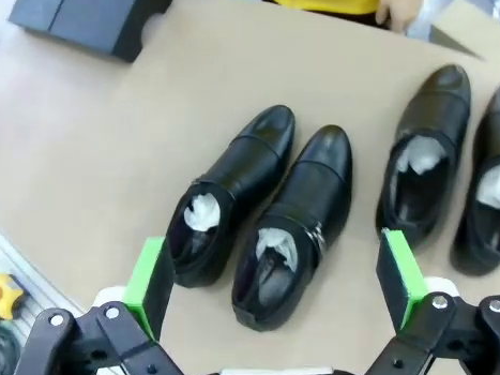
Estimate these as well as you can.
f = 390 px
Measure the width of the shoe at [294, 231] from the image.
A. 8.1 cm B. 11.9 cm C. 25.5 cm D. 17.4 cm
A
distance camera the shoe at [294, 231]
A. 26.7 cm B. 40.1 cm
B
